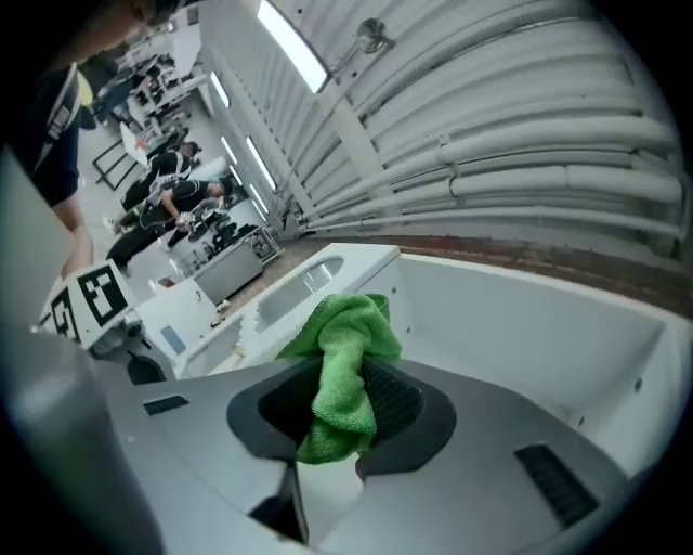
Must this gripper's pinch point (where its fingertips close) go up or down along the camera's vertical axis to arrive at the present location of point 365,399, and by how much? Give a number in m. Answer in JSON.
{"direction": "down", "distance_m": 0.023}

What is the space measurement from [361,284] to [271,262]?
9.614ft

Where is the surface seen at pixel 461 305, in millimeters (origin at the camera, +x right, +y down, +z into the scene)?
(179, 48, 223)

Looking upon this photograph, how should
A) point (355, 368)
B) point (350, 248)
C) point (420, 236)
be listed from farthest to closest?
point (420, 236) → point (350, 248) → point (355, 368)

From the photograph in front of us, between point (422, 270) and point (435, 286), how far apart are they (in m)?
0.035

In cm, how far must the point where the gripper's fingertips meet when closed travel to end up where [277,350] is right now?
16.7

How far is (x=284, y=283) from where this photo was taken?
1.466ft

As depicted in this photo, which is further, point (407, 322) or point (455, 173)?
point (455, 173)

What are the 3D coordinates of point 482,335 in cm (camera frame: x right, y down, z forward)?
(21.7, 9.8, 21.0)

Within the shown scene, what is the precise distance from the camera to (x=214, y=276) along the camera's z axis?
2009mm

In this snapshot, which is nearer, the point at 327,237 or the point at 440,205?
the point at 440,205

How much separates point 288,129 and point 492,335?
3.031 m

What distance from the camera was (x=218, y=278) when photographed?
2.030 metres

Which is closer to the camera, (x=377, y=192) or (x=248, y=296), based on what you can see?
(x=377, y=192)

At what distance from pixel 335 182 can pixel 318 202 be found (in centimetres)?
77.5

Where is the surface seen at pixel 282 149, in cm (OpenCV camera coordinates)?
(-118.0, -228.0, 242.5)

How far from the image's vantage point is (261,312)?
35.5 cm

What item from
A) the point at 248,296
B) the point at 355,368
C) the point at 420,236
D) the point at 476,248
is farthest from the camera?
the point at 248,296

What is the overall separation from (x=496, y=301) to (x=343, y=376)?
215mm

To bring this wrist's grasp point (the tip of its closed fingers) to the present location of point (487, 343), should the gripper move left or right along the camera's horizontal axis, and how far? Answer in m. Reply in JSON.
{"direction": "right", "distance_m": 0.235}

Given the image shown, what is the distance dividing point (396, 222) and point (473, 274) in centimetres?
101.6

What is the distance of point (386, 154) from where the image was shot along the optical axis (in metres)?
1.181

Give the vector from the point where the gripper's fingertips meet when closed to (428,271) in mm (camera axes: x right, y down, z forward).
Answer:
(141, -58, 148)

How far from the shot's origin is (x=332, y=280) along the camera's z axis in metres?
0.312

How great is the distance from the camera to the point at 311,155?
1938 millimetres

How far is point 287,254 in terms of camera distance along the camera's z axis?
2.766 meters

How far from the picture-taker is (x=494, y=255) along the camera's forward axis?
0.548m
